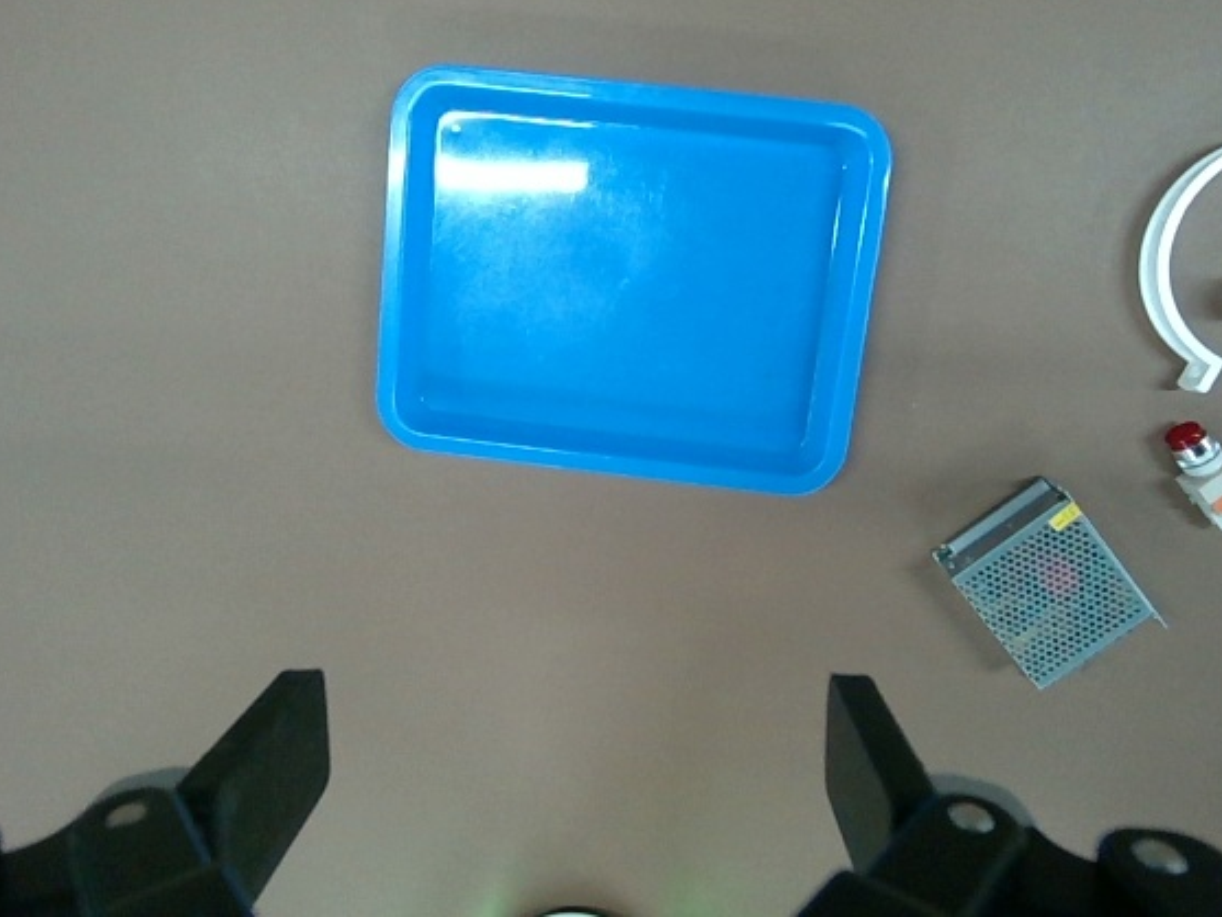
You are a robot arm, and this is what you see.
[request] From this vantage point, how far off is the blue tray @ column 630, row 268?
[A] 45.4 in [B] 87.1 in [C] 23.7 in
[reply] [C]
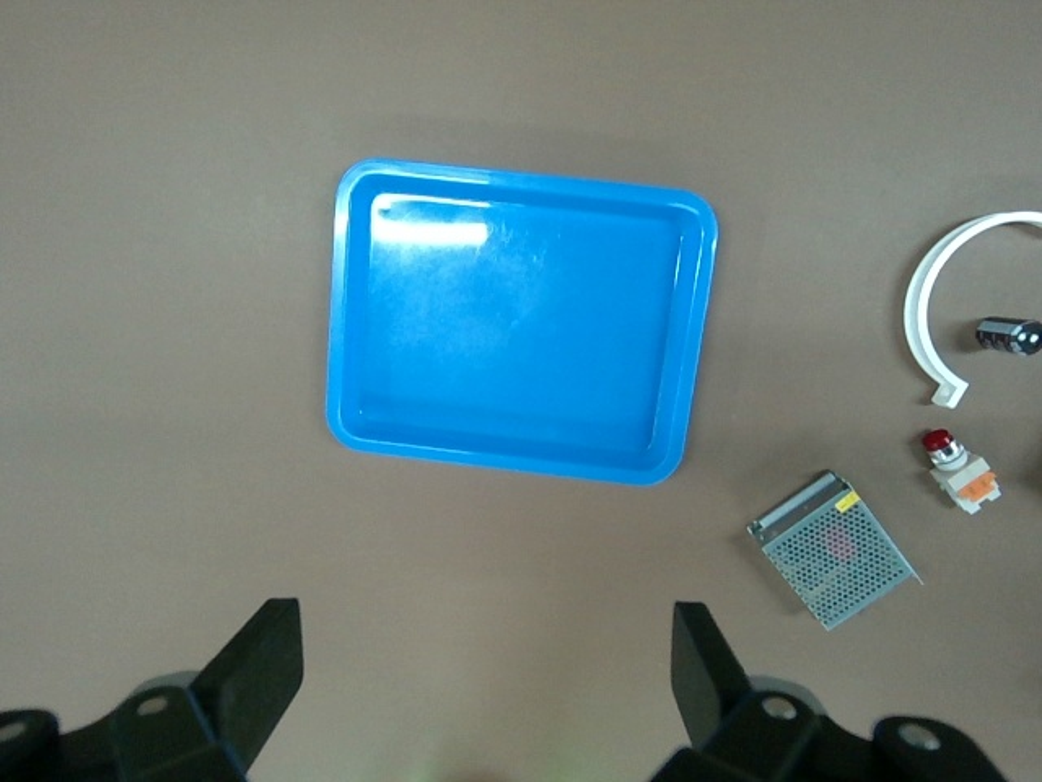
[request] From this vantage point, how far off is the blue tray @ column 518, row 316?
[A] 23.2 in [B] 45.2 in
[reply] [A]
